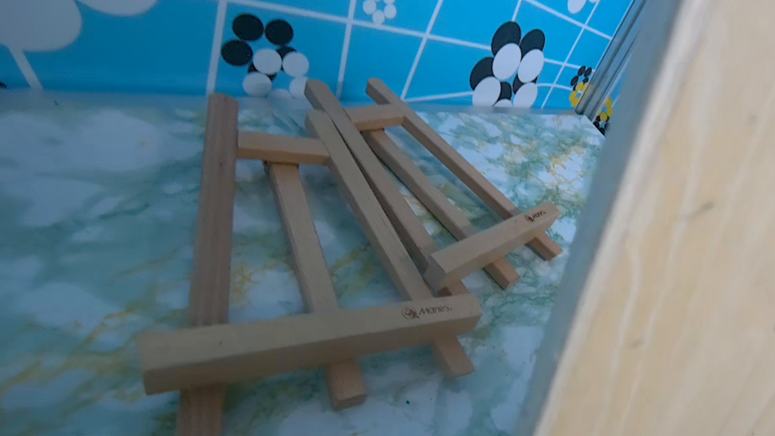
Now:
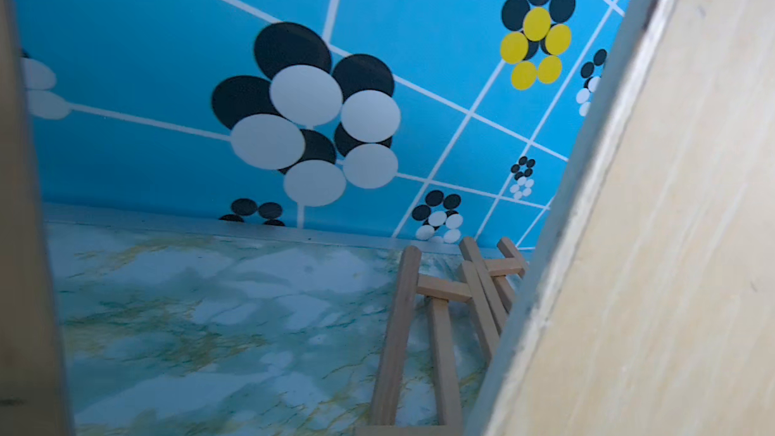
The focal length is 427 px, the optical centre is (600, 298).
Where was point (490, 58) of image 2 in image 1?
out of view
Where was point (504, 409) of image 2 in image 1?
moved
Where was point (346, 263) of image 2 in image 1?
[120, 129]
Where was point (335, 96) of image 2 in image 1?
out of view
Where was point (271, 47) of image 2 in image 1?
out of view
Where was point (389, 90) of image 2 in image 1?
out of view
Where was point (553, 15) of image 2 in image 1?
out of view
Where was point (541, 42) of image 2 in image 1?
out of view
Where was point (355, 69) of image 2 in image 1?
out of view
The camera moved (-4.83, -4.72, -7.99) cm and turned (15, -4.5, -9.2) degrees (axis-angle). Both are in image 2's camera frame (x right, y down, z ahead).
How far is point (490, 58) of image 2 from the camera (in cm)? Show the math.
In image 1: out of view, so can't triangulate
Estimated depth ~ 46.5 cm
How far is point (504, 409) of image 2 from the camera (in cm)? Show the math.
In image 1: it moved, so can't triangulate
Estimated depth ~ 7.3 cm
